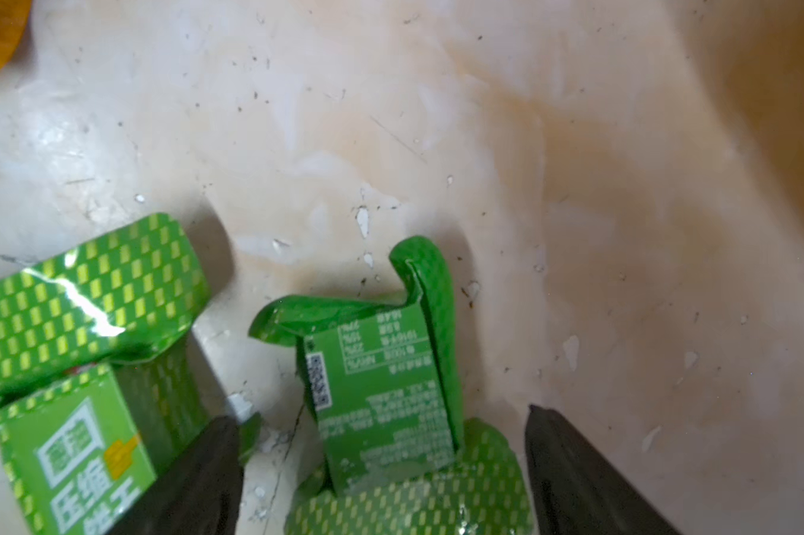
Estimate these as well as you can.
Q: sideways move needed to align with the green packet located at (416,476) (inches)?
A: Right: 0.3 inches.
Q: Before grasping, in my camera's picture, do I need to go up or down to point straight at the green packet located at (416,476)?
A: Down.
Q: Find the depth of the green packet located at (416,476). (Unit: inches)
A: Roughly 4.1 inches.
